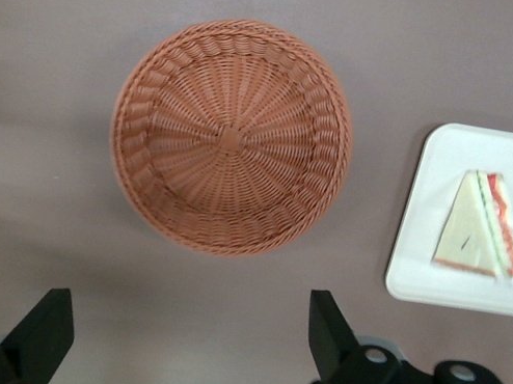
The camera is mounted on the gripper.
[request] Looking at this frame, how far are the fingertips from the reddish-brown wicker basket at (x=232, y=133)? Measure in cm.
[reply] 37.9
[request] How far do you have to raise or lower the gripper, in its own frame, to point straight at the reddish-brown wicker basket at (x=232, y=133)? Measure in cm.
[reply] 3.5 up
